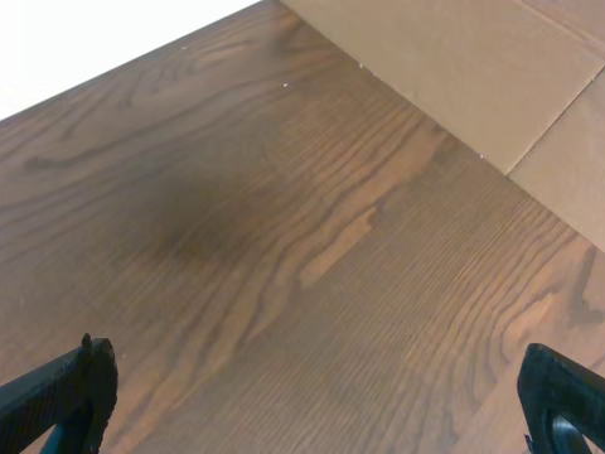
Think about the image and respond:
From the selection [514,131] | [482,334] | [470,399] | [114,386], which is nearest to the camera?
[114,386]

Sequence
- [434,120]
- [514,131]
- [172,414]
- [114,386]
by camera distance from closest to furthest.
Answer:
[114,386], [172,414], [514,131], [434,120]

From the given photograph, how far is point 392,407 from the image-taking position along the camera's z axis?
34.2cm

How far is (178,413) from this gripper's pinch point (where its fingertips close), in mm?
274

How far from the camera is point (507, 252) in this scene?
42.8 centimetres

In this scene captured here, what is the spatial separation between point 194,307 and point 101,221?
0.13m

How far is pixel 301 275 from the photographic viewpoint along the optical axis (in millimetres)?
390

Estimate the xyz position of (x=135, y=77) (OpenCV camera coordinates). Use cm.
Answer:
(-19.7, -17.7, 48.7)

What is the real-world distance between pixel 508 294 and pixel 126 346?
1.183 ft

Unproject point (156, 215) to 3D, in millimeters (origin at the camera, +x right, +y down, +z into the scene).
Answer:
(-142, -12, 405)

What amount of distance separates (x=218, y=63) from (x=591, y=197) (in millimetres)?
455

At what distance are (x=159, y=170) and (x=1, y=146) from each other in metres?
0.16

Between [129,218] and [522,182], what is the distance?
43.3cm

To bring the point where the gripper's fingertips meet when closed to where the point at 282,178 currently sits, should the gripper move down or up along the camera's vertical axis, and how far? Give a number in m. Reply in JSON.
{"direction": "up", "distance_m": 0.087}

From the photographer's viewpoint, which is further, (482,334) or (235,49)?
(235,49)

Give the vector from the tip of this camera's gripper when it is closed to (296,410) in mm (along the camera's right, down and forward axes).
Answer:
(-7, 115, 239)

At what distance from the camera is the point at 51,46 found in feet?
1.39

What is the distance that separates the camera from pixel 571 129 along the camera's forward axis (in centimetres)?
39.0

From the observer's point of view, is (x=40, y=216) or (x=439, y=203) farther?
(x=439, y=203)

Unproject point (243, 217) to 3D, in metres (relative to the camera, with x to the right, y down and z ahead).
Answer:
(-0.058, -0.010, 0.414)

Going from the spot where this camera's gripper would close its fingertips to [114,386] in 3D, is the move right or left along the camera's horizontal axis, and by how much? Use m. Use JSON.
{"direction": "left", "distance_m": 0.048}

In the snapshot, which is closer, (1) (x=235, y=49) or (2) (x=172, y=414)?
(2) (x=172, y=414)

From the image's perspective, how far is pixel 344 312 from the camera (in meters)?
0.38

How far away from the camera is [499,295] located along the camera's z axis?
0.40 meters

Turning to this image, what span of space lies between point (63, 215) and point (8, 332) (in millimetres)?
112

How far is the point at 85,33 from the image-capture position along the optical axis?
1.441ft

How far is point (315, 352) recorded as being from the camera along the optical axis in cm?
35.8
